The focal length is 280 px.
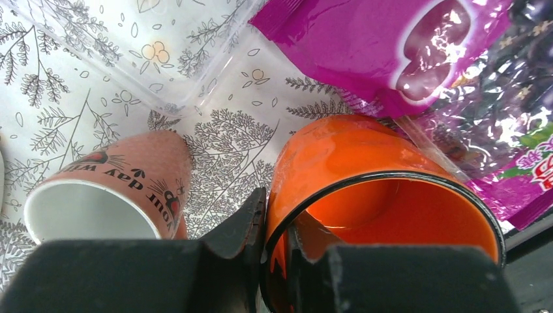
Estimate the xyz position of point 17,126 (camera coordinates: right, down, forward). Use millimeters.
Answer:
(-198, -25, 211)

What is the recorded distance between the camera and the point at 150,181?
143 millimetres

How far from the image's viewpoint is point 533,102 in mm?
112

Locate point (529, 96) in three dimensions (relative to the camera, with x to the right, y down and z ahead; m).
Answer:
(0.101, -0.025, 0.111)

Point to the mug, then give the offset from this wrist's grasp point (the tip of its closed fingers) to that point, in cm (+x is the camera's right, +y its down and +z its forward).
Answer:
(351, 163), offset (2.7, -1.7, -5.6)

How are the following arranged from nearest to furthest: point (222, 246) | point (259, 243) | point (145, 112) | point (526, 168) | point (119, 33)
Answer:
point (222, 246) → point (259, 243) → point (526, 168) → point (119, 33) → point (145, 112)

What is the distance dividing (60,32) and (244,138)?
0.444 ft

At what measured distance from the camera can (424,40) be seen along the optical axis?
0.10 meters

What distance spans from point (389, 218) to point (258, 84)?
116mm

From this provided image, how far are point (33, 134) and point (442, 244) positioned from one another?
0.28 meters

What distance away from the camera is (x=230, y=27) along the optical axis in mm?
172

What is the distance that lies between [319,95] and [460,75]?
3.66 inches

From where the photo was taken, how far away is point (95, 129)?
0.685 ft

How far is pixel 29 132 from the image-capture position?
0.21m

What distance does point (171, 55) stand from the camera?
182mm

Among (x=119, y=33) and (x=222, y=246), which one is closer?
(x=222, y=246)

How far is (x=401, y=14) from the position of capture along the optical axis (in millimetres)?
103
